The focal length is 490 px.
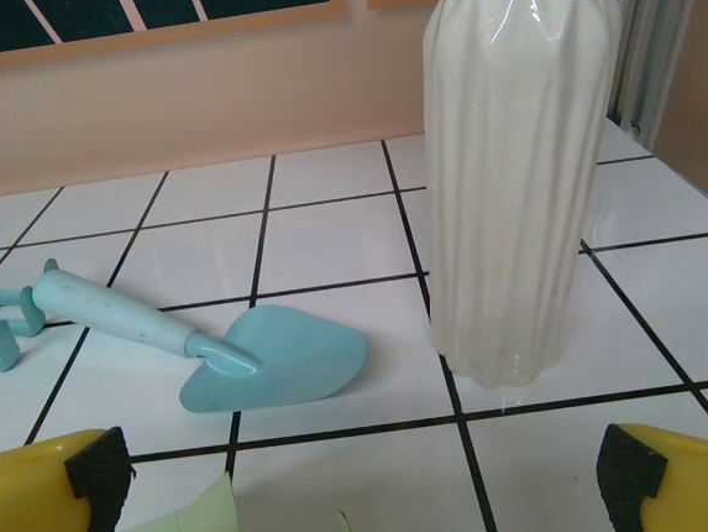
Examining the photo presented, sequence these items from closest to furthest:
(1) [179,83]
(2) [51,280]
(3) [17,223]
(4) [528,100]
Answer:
(4) [528,100] < (2) [51,280] < (3) [17,223] < (1) [179,83]

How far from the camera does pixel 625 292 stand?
0.839ft

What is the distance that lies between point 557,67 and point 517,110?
1.5 centimetres

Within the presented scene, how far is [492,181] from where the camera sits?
0.161m

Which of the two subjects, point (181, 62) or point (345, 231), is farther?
point (181, 62)

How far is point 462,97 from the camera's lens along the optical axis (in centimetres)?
15.0

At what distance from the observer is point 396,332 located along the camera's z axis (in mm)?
254

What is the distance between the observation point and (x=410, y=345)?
0.803 ft

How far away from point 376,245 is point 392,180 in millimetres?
88

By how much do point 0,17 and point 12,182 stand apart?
150 mm

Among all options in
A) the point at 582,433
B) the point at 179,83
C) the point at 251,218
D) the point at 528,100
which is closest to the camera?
the point at 528,100

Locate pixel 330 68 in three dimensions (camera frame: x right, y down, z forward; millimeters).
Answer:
(-21, -176, 437)

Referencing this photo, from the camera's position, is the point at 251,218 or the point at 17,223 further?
the point at 17,223

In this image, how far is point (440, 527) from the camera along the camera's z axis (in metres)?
0.174

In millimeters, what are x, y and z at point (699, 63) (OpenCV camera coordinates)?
(277, -162, 391)

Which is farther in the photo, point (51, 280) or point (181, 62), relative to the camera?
point (181, 62)

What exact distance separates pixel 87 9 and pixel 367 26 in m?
0.233

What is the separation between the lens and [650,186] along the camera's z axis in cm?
33.3

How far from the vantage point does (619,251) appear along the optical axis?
0.283 meters

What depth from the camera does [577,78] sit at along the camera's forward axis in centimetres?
14.0

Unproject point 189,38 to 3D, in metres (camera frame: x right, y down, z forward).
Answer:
(-0.141, -0.195, 0.419)

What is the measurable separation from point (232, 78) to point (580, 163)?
1.184 ft

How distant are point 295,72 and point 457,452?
359 mm
